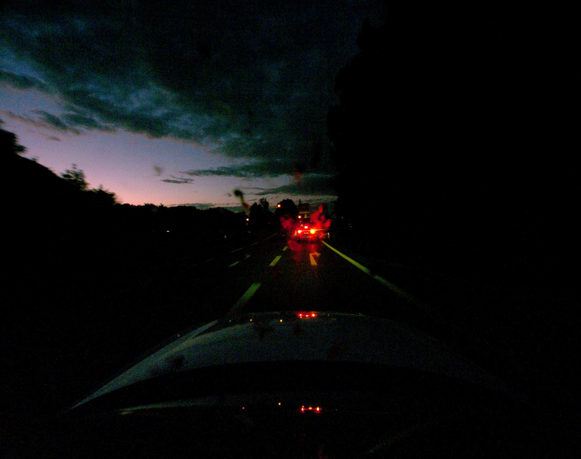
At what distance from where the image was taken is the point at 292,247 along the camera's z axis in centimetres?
1654

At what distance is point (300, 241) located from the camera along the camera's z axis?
77.6 ft

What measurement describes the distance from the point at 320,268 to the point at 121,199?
132 feet

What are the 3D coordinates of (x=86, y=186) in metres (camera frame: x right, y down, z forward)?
(-28.65, -5.64, 29.91)

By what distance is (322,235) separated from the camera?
33251 mm

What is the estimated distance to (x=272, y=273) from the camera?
7.48 m

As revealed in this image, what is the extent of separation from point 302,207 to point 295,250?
3539cm

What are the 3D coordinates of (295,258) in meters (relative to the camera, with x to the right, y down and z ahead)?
(0.05, 1.52, 10.94)

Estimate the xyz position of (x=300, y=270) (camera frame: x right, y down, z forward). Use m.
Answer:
(0.22, 1.53, 7.99)

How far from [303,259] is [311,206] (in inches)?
1565

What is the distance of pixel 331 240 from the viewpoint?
25110 mm

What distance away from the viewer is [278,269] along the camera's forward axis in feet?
27.2

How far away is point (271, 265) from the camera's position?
900cm

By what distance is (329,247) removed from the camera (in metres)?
16.9

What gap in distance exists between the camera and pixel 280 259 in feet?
35.4
